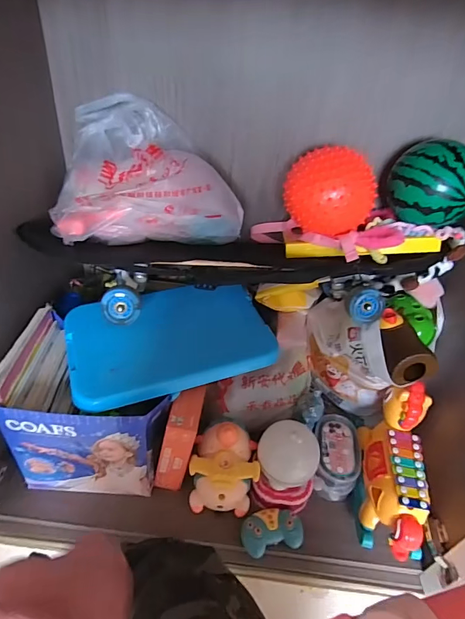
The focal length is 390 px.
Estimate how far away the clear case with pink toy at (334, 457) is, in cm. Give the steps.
Edge pixels: (337, 414), (336, 501)
Physical size ~ 18.8 cm
Size in the image = sqrt((337 - 336)**2 + (501 - 414)**2) = 87 px
Distance from the camera = focal length * physical size / size in the image = 390 * 18.8 / 87 = 84.3 cm
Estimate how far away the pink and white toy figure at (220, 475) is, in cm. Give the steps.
Edge pixels: (224, 421), (224, 512)
Physical size ~ 17.8 cm
Size in the image = 512 - 421 = 91 px
Distance from the camera = focal length * physical size / size in the image = 390 * 17.8 / 91 = 76.3 cm
